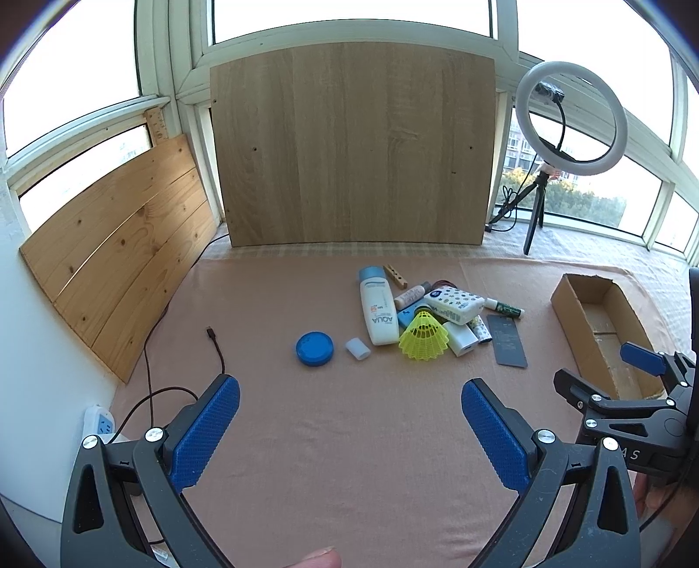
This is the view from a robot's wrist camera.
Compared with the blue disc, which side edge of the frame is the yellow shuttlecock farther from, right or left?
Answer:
left
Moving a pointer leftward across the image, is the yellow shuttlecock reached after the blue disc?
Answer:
no
